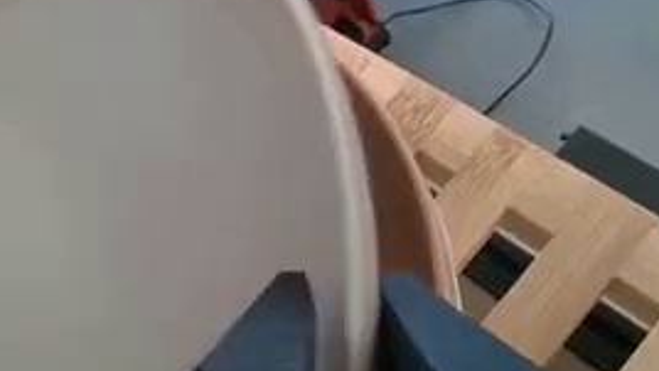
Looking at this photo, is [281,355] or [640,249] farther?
[640,249]

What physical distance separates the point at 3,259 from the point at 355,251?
9.0cm

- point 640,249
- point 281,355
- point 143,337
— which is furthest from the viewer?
point 640,249

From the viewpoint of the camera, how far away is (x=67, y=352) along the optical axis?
147mm

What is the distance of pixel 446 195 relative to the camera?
18.9 centimetres

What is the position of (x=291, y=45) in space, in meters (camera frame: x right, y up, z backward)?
(-0.006, 0.021, -0.119)

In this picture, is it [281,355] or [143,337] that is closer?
[281,355]

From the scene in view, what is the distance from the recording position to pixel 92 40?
0.152m

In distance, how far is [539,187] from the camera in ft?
0.599

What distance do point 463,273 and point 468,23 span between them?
1.342m

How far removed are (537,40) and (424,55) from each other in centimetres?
19.7

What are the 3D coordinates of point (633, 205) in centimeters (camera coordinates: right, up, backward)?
(6.4, -0.4, -17.4)

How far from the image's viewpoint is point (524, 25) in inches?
56.23

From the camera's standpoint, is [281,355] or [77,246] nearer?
[281,355]

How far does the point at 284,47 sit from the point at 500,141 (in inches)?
3.32

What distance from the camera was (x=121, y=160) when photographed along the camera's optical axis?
0.481 feet

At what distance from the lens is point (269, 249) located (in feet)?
0.410

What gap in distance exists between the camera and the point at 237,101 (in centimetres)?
13.1

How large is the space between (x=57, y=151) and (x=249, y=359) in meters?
0.094

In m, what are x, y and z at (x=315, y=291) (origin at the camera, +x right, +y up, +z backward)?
(-0.002, -0.014, -0.109)

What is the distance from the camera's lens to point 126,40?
14.7cm

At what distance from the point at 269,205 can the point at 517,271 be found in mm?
76

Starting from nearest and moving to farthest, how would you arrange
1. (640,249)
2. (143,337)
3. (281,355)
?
(281,355), (143,337), (640,249)
